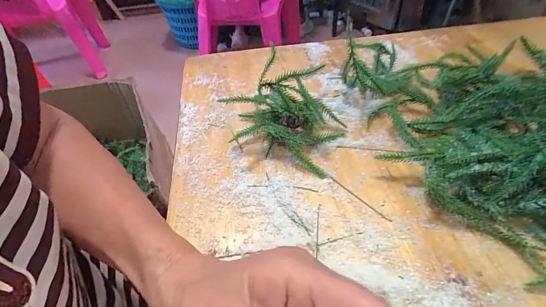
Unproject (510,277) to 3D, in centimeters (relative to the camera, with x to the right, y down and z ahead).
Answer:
(19.4, 10.2, 25.3)

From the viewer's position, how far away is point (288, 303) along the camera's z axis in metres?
0.131

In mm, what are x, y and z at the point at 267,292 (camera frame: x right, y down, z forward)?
(-3, 60, 133)

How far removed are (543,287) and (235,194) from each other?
272 mm

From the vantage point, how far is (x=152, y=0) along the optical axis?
2.019 m

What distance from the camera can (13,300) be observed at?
0.556 feet

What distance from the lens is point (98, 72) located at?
1.749m

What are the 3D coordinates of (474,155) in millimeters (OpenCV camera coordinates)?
(190, 2, 291)

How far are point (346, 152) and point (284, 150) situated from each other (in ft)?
0.239

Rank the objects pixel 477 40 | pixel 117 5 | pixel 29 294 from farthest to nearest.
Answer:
pixel 117 5 → pixel 477 40 → pixel 29 294

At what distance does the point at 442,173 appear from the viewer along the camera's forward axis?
0.968ft

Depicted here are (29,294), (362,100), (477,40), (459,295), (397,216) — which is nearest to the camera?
(29,294)

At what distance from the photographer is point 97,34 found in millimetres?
1940

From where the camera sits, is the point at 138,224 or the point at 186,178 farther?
the point at 186,178

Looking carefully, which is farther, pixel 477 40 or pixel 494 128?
pixel 477 40

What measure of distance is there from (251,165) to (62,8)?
1963 millimetres

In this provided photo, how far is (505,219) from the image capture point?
0.276 m

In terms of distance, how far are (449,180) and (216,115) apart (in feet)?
0.928

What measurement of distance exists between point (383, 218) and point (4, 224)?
287 mm

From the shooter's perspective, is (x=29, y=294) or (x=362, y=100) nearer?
(x=29, y=294)

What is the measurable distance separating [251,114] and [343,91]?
136mm

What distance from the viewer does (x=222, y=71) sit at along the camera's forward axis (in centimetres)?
49.8

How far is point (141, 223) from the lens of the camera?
0.668 ft
